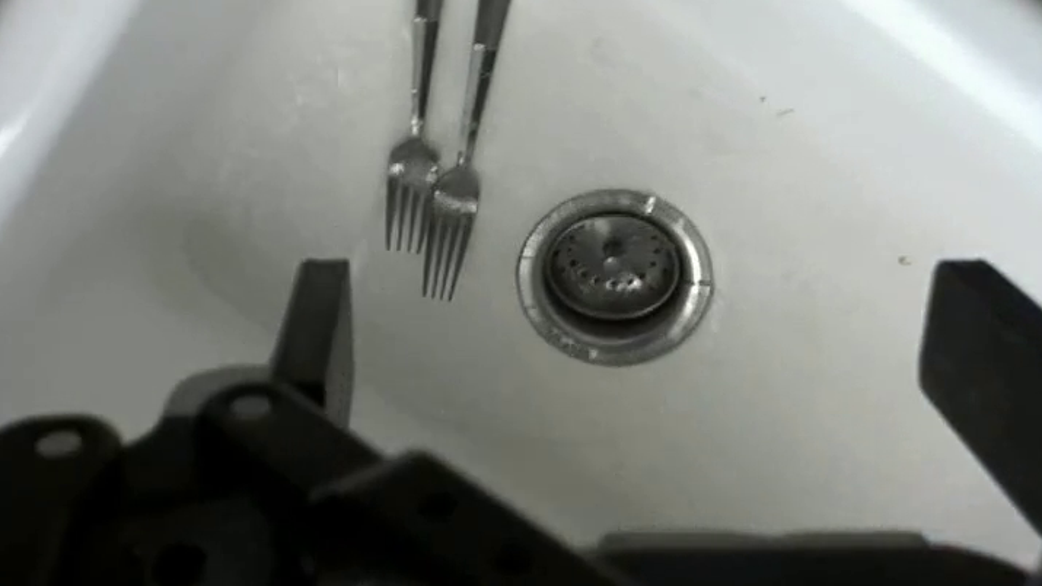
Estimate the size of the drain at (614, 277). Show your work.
Actual span ≈ 11.2 cm
Edge pixels: (518, 277), (710, 277)
Span in pixels = 710 - 518 = 192 px
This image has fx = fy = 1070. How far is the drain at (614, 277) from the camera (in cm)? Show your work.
Depth = focal length * actual span / span in pixels = 1070 * 11.2 / 192 = 62.4 cm
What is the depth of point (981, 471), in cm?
62.6
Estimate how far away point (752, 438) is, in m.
0.65
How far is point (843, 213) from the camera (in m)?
0.60
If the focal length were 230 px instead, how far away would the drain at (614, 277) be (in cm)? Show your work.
Depth = focal length * actual span / span in pixels = 230 * 11.2 / 192 = 13.4 cm
